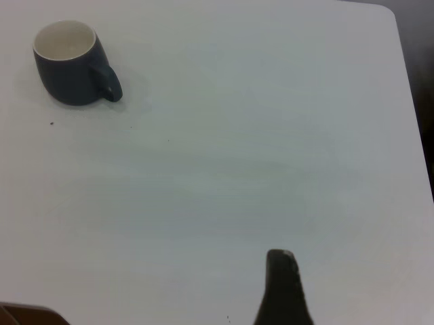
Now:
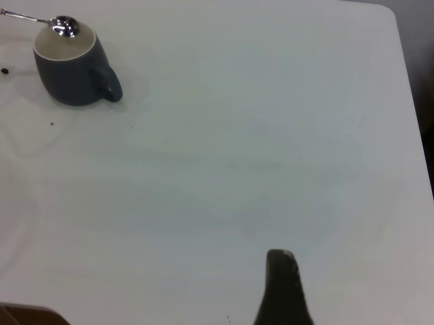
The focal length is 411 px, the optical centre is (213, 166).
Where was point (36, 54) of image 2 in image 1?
[36, 54]
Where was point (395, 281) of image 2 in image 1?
[394, 281]
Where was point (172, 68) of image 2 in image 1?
[172, 68]
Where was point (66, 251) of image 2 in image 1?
[66, 251]
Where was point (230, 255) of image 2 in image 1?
[229, 255]
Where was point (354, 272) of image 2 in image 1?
[353, 272]
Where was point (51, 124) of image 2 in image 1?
[51, 123]
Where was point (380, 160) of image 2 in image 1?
[380, 161]
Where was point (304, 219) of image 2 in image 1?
[303, 220]
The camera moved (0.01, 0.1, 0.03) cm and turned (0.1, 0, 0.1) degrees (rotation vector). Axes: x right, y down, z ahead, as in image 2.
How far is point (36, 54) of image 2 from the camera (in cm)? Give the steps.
Same point in image 1: (36, 54)
Lens distortion: small
Corrected for the turn = (36, 54) rotated by (-0.1, 0, -0.1) degrees = (36, 55)
Disparity in y = 55 - 54 = 1 px, too small to triangulate
Depth by eye ~ 52.6 cm
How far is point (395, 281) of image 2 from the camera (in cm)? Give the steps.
Same point in image 1: (394, 281)
Lens distortion: small
Corrected for the turn = (394, 281) rotated by (-0.1, 0, -0.1) degrees = (394, 281)
Disparity in x = 394 - 395 = -1 px, too small to triangulate
Depth by eye ~ 47.8 cm
